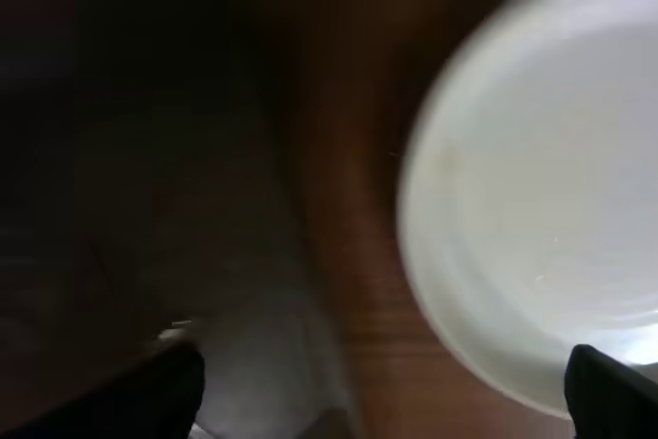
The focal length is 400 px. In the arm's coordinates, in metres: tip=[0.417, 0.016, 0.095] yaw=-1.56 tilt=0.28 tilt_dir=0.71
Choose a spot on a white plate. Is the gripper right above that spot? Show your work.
White plate: pixel (587, 193)
Where the gripper would land: (418, 255)
Error right in the picture ≈ 0.073 m
Error up in the picture ≈ 0.028 m
Picture right, in the arm's axes = (cos(yaw), sin(yaw)) = (cos(-1.56), sin(-1.56)) = (0.011, -1.000)
Picture up, in the arm's axes = (-sin(yaw), cos(yaw)) = (1.000, 0.011)
Move = error right * picture right + error up * picture up = 0.073 * (0.011, -1.000) + 0.028 * (1.000, 0.011) = (0.029, -0.073) m
Target = tip + move = (0.417, 0.016) + (0.029, -0.073) = (0.446, -0.057) m
Length of the move = sqrt(0.029^2 + (-0.073)^2) = 0.079 m
Lined up (within 0.02 m)? 0.079 >= 0.02, so no
